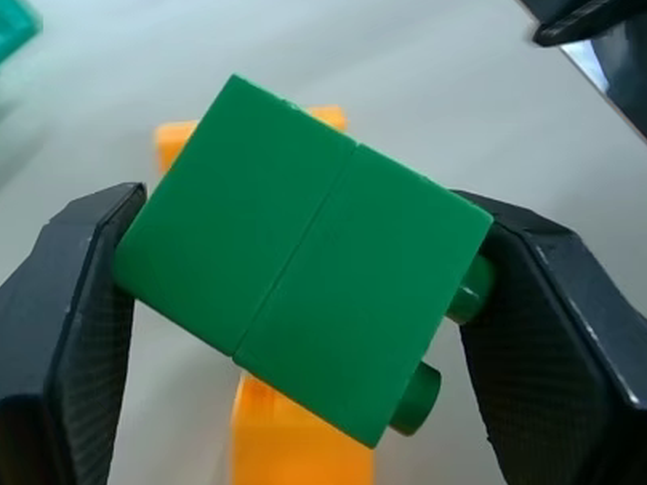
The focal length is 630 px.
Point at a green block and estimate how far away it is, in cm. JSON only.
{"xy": [306, 255], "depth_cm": 8.1}
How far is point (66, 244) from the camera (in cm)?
8.0
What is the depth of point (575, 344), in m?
0.064
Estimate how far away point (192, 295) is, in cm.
8.0
